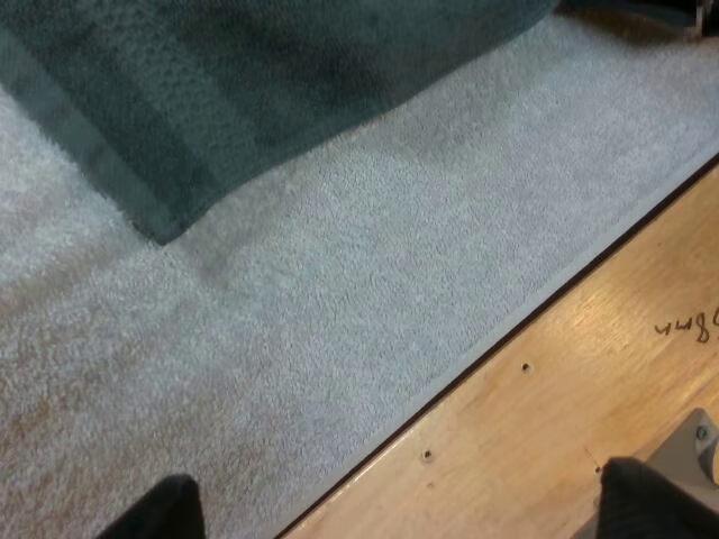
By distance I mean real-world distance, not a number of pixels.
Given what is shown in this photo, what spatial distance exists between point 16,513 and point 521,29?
324 mm

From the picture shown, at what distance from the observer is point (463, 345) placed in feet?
1.124

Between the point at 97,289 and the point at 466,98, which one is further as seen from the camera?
the point at 466,98

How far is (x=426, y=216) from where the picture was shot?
1.106 ft

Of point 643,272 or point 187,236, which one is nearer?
point 187,236

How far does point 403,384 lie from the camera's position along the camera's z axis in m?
0.334

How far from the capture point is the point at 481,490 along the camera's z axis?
0.341 meters

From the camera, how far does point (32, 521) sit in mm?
289

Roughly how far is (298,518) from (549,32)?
27.3cm

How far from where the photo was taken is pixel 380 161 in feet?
1.084

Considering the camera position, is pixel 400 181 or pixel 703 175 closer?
pixel 400 181

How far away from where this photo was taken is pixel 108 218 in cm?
29.6

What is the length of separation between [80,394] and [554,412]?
0.742 ft

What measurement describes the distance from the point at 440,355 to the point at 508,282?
0.052 m

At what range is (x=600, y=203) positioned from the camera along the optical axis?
0.365 meters

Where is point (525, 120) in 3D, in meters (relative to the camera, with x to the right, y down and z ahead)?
(0.077, -0.083, 0.352)

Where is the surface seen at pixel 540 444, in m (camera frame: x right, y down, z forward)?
(0.085, 0.083, 0.350)

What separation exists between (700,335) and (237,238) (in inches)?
10.07

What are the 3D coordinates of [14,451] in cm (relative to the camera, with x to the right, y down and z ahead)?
(-15.0, 7.1, 28.7)

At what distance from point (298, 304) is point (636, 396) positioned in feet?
0.619

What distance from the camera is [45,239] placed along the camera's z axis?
28.9cm
